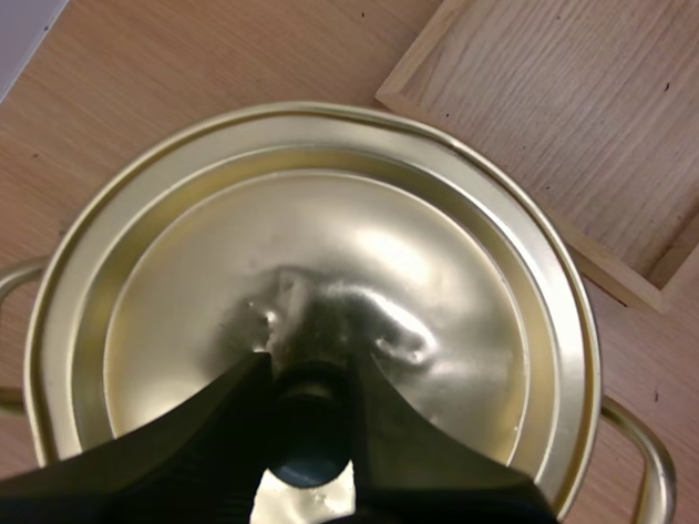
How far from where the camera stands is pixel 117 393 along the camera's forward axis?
0.13m

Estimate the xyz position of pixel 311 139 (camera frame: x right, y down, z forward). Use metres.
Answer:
(-0.010, -0.034, 0.119)

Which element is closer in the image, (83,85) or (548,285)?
(548,285)

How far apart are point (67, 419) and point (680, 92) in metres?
0.28

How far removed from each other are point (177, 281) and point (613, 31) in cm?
21.6

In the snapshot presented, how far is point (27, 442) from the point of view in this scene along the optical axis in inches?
8.62

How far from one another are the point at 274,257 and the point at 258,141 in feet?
0.11

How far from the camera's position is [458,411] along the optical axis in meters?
0.13

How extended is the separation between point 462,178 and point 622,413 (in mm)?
85

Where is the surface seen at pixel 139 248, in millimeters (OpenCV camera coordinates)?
(-62, -4, 127)

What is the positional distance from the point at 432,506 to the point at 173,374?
103 mm

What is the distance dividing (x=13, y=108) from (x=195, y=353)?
172 millimetres

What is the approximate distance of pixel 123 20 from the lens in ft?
0.67

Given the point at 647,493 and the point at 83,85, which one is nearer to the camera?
the point at 647,493

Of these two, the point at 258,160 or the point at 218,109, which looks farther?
the point at 218,109

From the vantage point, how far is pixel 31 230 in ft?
0.70

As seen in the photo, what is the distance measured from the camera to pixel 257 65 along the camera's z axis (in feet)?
0.68

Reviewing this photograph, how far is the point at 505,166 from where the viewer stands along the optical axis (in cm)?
19.9

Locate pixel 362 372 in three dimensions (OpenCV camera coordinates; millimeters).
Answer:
(3, 28, 109)

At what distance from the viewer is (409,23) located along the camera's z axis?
0.668ft

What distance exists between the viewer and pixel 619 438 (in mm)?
215
